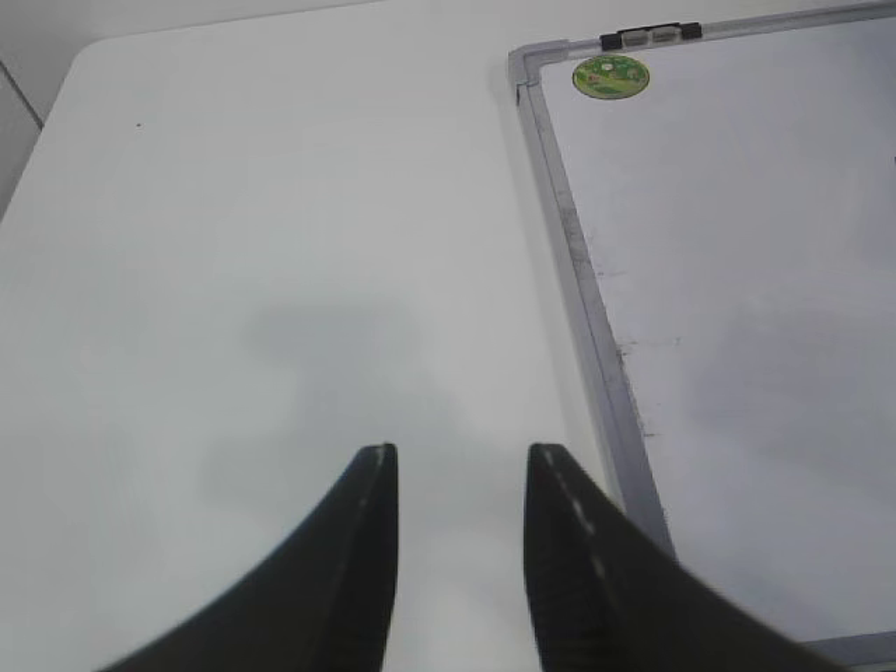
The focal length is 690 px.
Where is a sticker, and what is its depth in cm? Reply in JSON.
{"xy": [612, 77], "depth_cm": 53.9}
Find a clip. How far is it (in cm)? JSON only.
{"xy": [651, 34], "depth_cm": 56.6}
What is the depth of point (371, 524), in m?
0.092
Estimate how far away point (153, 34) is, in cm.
63.8
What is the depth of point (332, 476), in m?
0.348
